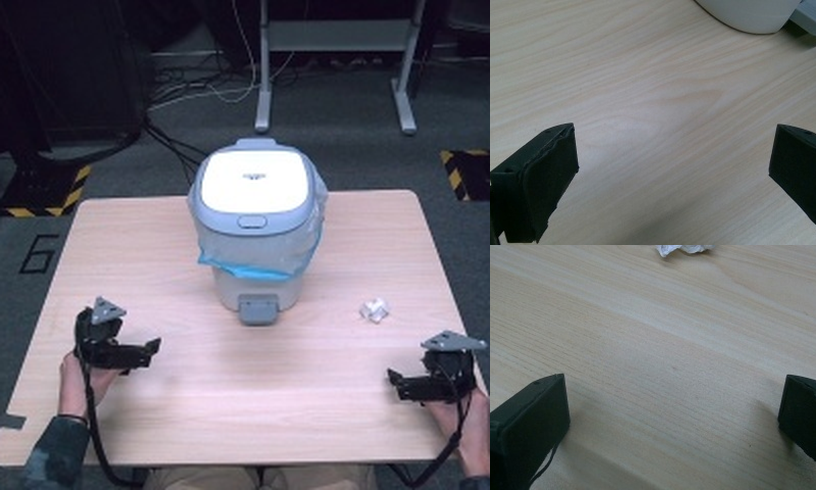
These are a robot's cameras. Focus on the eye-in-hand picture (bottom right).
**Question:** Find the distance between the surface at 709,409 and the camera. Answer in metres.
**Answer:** From the lens, the surface at 709,409 is about 0.101 metres away.

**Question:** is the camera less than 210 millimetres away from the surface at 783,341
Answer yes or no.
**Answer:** yes

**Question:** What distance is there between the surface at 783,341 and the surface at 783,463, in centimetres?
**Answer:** distance from the surface at 783,341 to the surface at 783,463 is roughly 6.2 centimetres

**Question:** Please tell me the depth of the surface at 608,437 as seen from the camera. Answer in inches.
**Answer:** Looking through the camera, the surface at 608,437 is about 3.8 inches away.

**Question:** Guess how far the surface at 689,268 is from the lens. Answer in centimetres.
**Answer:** The surface at 689,268 appears at a camera distance of 14.3 centimetres.

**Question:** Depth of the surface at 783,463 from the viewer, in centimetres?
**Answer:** The camera sees the surface at 783,463 at a depth of 9.1 centimetres.

